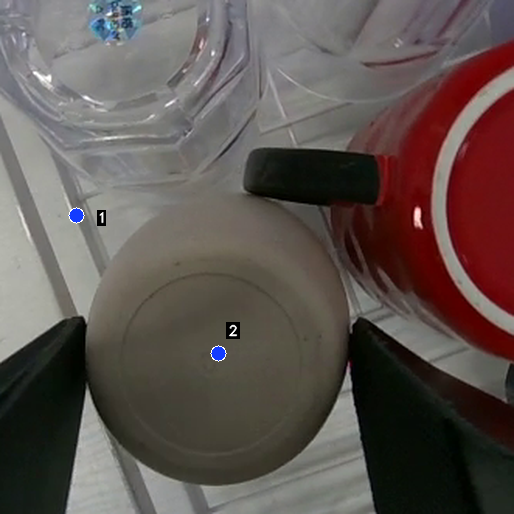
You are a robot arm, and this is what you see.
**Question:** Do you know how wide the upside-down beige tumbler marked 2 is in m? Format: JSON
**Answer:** {"answer_m": 0.056}

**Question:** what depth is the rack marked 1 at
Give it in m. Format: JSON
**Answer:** {"answer_m": 0.274}

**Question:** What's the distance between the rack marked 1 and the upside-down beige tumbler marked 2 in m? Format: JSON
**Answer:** {"answer_m": 0.164}

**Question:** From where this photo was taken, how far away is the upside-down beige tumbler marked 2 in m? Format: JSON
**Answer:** {"answer_m": 0.128}

